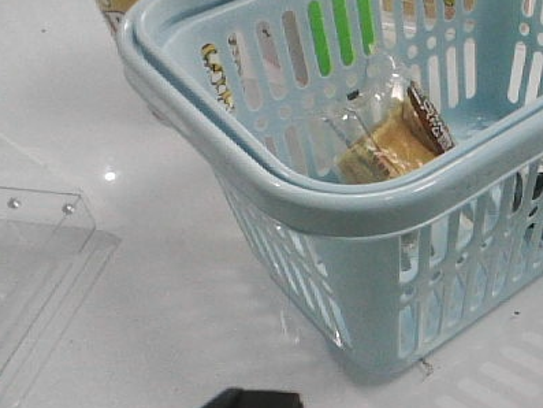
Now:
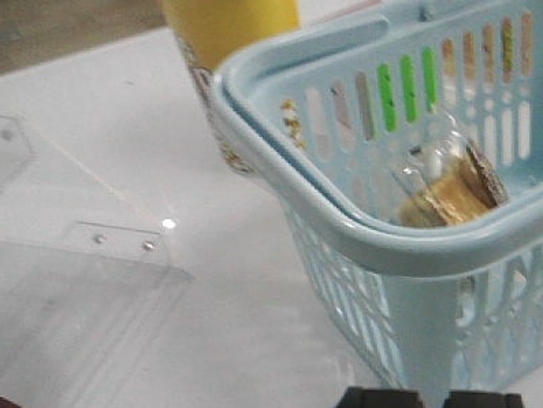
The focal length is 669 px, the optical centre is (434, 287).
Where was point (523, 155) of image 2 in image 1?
[469, 95]
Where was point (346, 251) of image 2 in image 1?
[273, 212]
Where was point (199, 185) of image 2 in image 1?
[120, 138]
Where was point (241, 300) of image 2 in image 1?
[175, 261]
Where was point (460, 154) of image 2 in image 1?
[401, 97]
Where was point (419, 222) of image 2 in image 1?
[359, 171]
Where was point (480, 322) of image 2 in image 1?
[425, 276]
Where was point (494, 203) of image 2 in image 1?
[440, 148]
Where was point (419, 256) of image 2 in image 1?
[354, 215]
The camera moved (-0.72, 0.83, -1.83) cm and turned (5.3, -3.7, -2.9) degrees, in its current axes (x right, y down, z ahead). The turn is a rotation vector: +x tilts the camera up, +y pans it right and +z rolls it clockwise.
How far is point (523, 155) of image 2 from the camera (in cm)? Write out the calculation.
In image 1: (469, 95)
Lens distortion: small
Without the rotation = (469, 95) rotated by (-5.3, 3.7, 2.9) degrees = (519, 163)
Disparity in y = 163 - 155 = 8 px, too small to triangulate
Depth ~ 60.3 cm
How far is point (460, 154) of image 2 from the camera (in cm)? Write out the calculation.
In image 1: (401, 97)
Lens distortion: small
Without the rotation = (401, 97) rotated by (-5.3, 3.7, 2.9) degrees = (452, 162)
Disparity in x = 452 - 460 = -8 px, too small to triangulate
Depth ~ 49.6 cm
